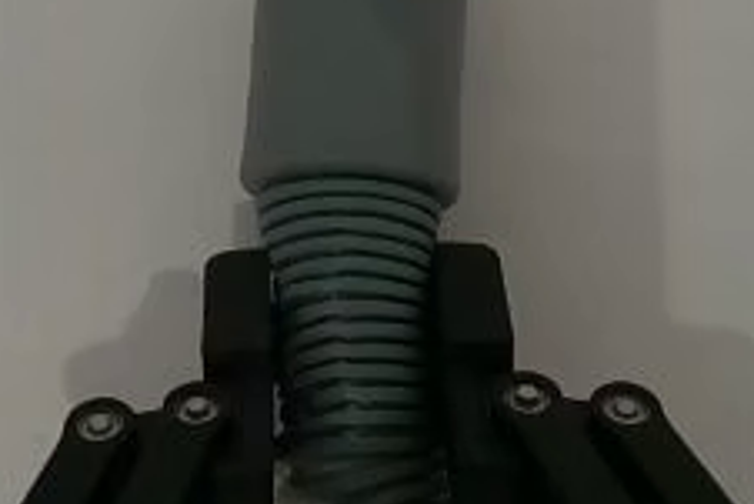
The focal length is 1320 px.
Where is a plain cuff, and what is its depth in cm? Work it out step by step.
Location: (361, 31)
Edge pixels: (255, 28), (465, 39)
Size in the image = √((465 - 255)² + (39 - 28)²) = 210 px
Physical size ≈ 2.8 cm
Depth = focal length × physical size / size in the image = 1320 × 2.8 / 210 = 17.6 cm
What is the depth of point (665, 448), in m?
0.146
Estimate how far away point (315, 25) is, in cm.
17.7
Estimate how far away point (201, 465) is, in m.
0.149
